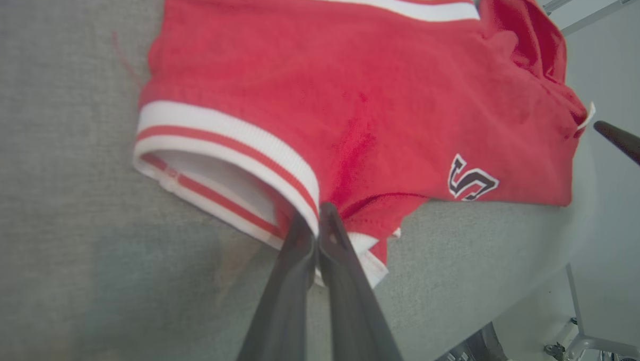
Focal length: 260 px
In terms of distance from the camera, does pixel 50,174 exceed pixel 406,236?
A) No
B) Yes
A
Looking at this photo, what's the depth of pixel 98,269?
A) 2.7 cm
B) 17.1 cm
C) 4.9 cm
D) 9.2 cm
D
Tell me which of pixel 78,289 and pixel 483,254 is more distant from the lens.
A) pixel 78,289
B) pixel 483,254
B
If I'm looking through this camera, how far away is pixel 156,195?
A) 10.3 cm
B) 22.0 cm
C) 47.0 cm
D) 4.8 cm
A
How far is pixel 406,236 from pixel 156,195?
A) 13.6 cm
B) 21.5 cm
A
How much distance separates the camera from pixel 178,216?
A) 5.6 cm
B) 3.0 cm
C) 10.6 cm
C
